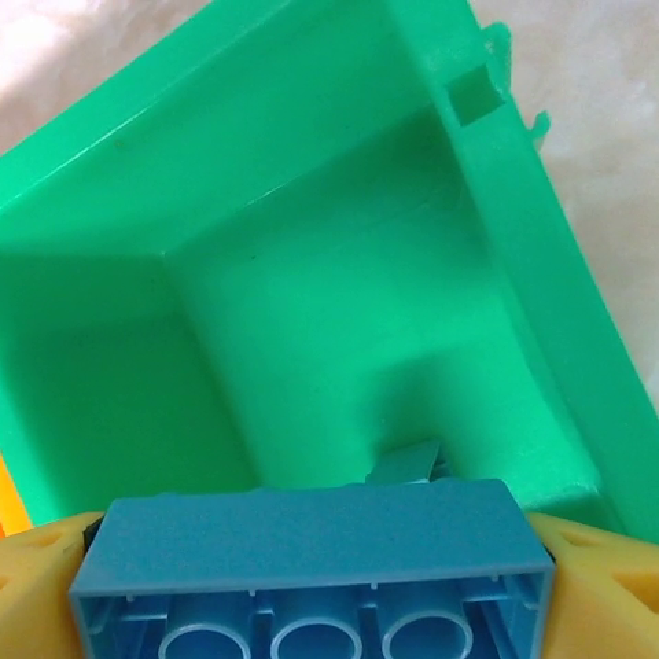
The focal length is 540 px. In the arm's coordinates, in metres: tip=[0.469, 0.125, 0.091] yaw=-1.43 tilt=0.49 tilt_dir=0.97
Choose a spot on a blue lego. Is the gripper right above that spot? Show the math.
Blue lego: pixel (310, 549)
Where the gripper would land: (314, 539)
Gap right in the image ~ 0.008 m
Gap up in the image ~ 0.011 m
Image right, in the arm's axes = (cos(yaw), sin(yaw)) = (cos(-1.43), sin(-1.43)) = (0.140, -0.990)
Image up, in the arm's axes = (-sin(yaw), cos(yaw)) = (0.990, 0.140)
Move = gap right * image right + gap up * image up = 0.008 * (0.140, -0.990) + 0.011 * (0.990, 0.140) = (0.012, -0.006) m
Target = tip + move = (0.469, 0.125) + (0.012, -0.006) = (0.481, 0.119) m
Length of the move = sqrt(0.012**2 + (-0.006)**2) = 0.013 m
Lined up (within 0.02 m)? 0.013 < 0.02, so yes
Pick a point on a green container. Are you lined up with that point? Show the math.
Green container: pixel (283, 301)
Where the gripper would land: (314, 539)
Gap right in the image ~ -0.039 m
Gap up in the image ~ 0.036 m
Image right, in the arm's axes = (cos(yaw), sin(yaw)) = (cos(-1.43), sin(-1.43)) = (0.140, -0.990)
Image up, in the arm's axes = (-sin(yaw), cos(yaw)) = (0.990, 0.140)
Move = gap right * image right + gap up * image up = -0.039 * (0.140, -0.990) + 0.036 * (0.990, 0.140) = (0.030, 0.044) m
Target = tip + move = (0.469, 0.125) + (0.030, 0.044) = (0.499, 0.169) m
Length of the move = sqrt(0.030**2 + 0.044**2) = 0.053 m
Lined up (within 0.02 m)? 0.053 >= 0.02, so no
